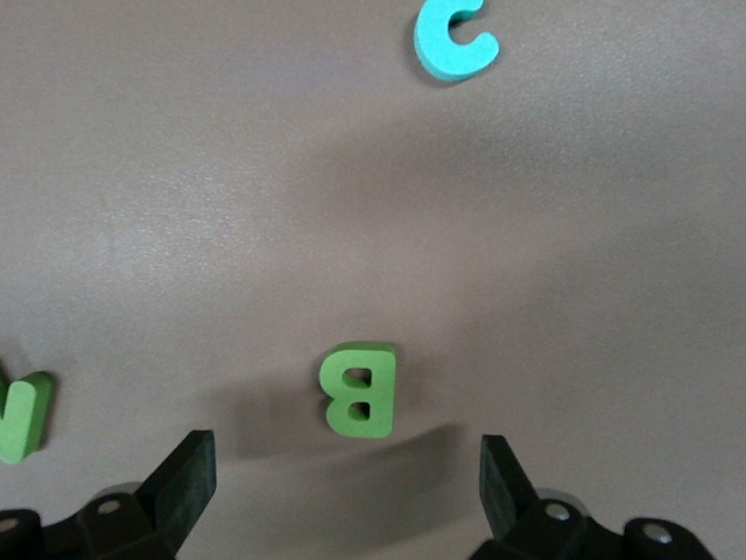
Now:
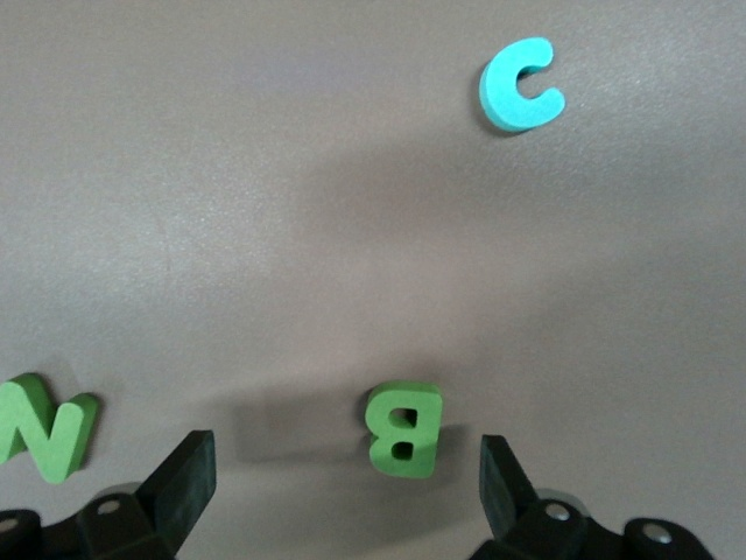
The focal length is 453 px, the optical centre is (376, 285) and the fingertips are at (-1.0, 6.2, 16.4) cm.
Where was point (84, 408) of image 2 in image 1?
[37, 387]
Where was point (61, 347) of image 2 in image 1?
[11, 327]
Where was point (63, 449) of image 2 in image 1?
[18, 429]
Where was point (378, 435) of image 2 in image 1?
[333, 397]
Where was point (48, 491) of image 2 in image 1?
[8, 473]
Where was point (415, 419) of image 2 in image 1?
[370, 378]
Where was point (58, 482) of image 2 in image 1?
[16, 462]
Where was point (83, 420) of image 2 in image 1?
[36, 399]
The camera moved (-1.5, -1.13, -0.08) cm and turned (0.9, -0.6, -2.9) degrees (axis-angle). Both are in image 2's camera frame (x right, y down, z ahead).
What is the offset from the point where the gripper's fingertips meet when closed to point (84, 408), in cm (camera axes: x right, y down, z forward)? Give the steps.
Match in image 1: (37, 387)
Lens distortion: small
Without the rotation = (37, 387) rotated by (-0.9, 0.6, 2.9) degrees = (38, 377)
Parallax in x = 38 − 84 = -46 px
Pixels from centre = 38 − 376 = -338 px
Depth = (focal length × move right − pixels from centre × move ahead) ÷ parallax = (453 × (-1.5) − (-338) × (-0.08)) ÷ (-46) = (-679.5 − 27.04) ÷ (-46) = -706.54 ÷ (-46) = 15.4 cm
Right of the camera = (x − centre x) × depth ÷ focal length = (84 − 376) × 15.4 ÷ 453 = -9.9 cm
Down from the camera = (y − centre y) × depth ÷ focal length = (408 − 285) × 15.4 ÷ 453 = 4.2 cm
Offset = (right, down, depth) − fingertips = (-9.9, 4.2, 15.4) − (-1.0, 6.2, 16.4) = (-8.9, -2.0, -1.0) cm
Is that point where the fingertips would close? no
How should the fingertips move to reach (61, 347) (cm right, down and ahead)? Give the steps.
Match in image 1: (11, 327)
Lens distortion: small
Without the rotation = (11, 327) rotated by (-0.9, 0.6, 2.9) degrees = (16, 316)
Parallax in x = 16 − 61 = -45 px
Pixels from centre = 16 − 376 = -360 px
Depth = (focal length × move right − pixels from centre × move ahead) ÷ parallax = (453 × (-1.5) − (-360) × (-0.08)) ÷ (-45) = (-679.5 − 28.8) ÷ (-45) = -708.3 ÷ (-45) = 15.7 cm
Right of the camera = (x − centre x) × depth ÷ focal length = (61 − 376) × 15.7 ÷ 453 = -10.9 cm
Down from the camera = (y − centre y) × depth ÷ focal length = (347 − 285) × 15.7 ÷ 453 = 2.1 cm
Offset = (right, down, depth) − fingertips = (-10.9, 2.1, 15.7) − (-1.0, 6.2, 16.4) = (-9.9, -4.1, -0.7) cm
Is that point where the fingertips would close? no
